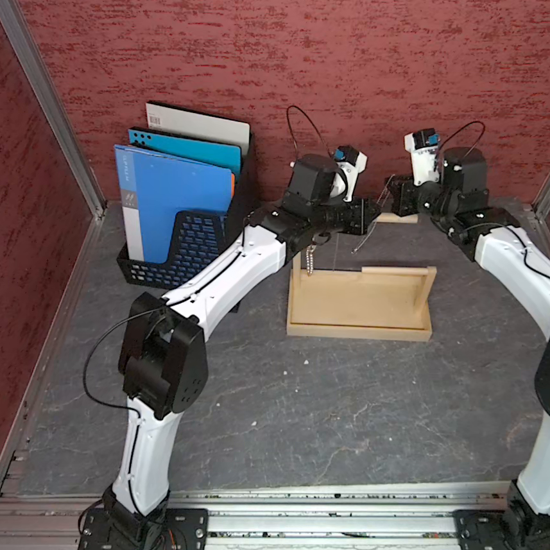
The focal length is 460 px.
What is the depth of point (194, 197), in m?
0.877
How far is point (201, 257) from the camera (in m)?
0.944
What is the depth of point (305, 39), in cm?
91.7
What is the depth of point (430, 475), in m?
0.817
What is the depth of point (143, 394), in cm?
57.7
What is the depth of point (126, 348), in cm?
55.0
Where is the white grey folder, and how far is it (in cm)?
(195, 126), 99.7 cm
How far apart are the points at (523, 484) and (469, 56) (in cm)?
78.3
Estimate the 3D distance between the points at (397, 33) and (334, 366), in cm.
67.2
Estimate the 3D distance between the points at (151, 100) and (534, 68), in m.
0.820
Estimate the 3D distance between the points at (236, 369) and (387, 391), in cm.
30.5
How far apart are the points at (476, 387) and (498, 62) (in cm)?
66.3
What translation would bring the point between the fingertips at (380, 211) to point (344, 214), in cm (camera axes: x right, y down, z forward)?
-7.5, 1.2, -9.2
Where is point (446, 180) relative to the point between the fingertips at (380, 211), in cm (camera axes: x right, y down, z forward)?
7.9, -3.7, -13.5
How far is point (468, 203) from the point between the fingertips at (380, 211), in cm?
18.3
